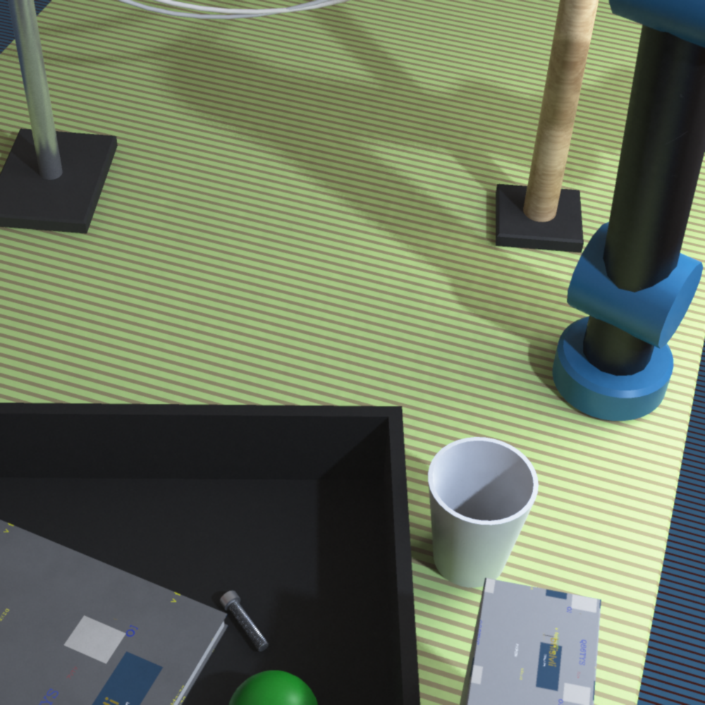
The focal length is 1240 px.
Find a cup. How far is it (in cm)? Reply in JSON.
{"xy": [479, 494], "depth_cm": 86.8}
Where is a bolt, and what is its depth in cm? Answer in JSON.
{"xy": [243, 619], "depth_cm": 82.3}
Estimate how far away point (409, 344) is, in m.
1.02
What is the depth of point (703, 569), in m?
1.64
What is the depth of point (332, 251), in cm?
109.6
